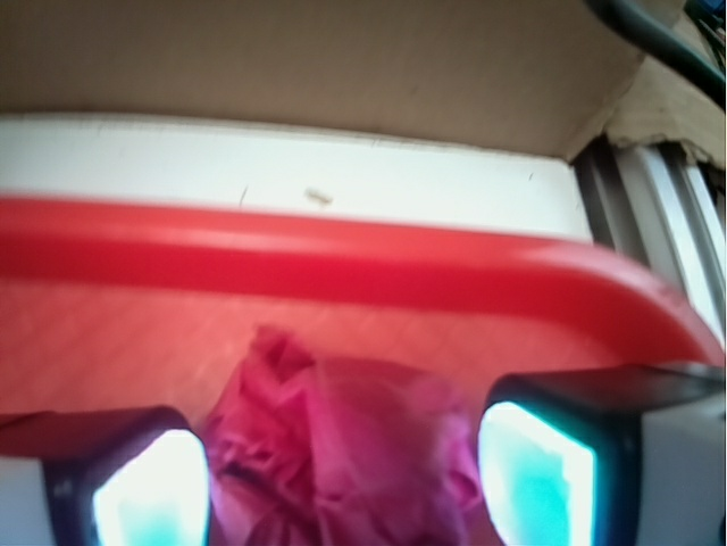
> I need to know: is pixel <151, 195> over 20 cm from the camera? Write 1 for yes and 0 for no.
0
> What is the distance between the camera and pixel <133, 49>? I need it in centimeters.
About 9.7 cm.
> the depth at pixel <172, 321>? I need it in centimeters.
About 9.1 cm.
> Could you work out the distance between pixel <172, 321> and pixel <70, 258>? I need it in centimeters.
About 2.8 cm.
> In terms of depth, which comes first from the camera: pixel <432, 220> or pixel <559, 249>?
Pixel <559, 249>.
